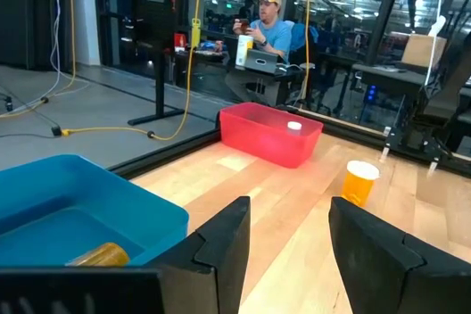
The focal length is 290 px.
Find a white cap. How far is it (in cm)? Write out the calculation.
Position in the image: (363, 169)
Edges: (347, 164), (379, 175)
Span in the image = sqrt((379 - 347)^2 + (175 - 164)^2) = 34 px
Real span: about 4.8 cm
Depth = focal length * real span / span in the image = 290 * 4.8 / 34 = 40.9 cm
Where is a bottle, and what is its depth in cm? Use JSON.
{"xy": [107, 255], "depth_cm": 23.1}
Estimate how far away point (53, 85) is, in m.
3.45
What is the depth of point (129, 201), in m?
0.30
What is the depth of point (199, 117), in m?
3.28
